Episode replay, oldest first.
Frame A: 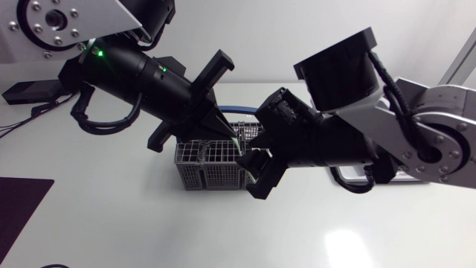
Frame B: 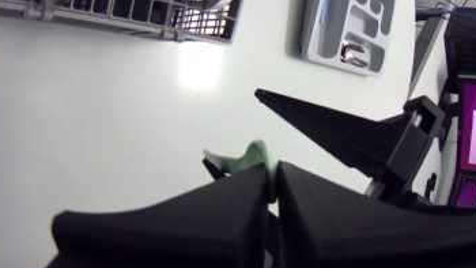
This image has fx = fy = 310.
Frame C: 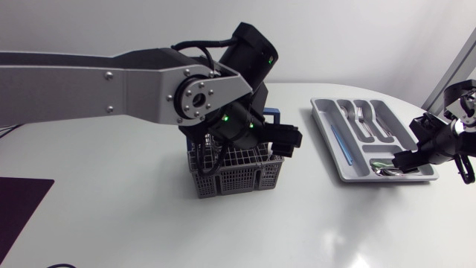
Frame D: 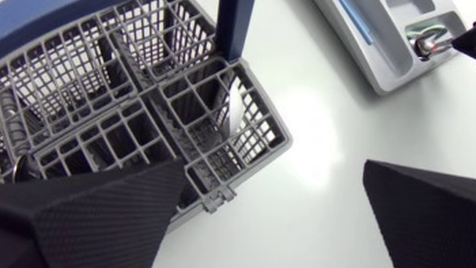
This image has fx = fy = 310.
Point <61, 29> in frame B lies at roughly 10 inches from the camera.
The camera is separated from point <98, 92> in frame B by 12 inches.
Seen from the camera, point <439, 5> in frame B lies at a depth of 48 inches.
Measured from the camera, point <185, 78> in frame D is 7 inches away.
